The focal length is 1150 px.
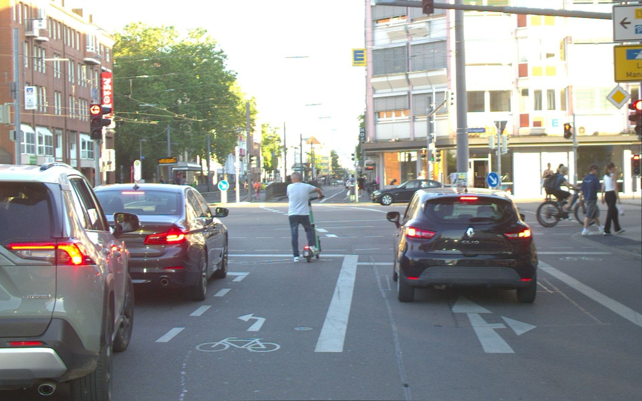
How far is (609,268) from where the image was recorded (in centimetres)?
1980

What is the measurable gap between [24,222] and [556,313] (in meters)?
8.19

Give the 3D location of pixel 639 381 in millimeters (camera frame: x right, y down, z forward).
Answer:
(2539, 1462, 9084)

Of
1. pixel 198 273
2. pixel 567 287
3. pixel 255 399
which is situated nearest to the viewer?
pixel 255 399

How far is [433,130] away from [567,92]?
330 inches

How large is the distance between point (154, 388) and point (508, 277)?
6.11 metres

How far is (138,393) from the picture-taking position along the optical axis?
852 cm

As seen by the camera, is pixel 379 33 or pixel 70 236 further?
pixel 379 33

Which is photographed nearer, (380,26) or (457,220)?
(457,220)

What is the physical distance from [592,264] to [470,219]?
24.5ft

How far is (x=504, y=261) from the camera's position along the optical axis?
544 inches

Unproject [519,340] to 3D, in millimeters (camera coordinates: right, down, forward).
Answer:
(1978, 1412, 11304)

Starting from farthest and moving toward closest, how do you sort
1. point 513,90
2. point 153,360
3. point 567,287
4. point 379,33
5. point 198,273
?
point 379,33, point 513,90, point 567,287, point 198,273, point 153,360

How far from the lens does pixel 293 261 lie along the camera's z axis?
21.0 meters

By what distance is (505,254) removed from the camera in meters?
13.7

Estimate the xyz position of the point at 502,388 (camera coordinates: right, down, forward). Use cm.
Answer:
(140, 146, 878)

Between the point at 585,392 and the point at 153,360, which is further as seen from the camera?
the point at 153,360

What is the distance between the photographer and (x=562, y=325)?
12503 millimetres

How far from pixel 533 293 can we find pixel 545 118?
5625cm

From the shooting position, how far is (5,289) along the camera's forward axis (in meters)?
6.76

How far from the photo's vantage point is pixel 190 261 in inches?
537

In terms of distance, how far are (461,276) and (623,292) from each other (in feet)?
11.1

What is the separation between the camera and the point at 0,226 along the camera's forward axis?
24.7 ft
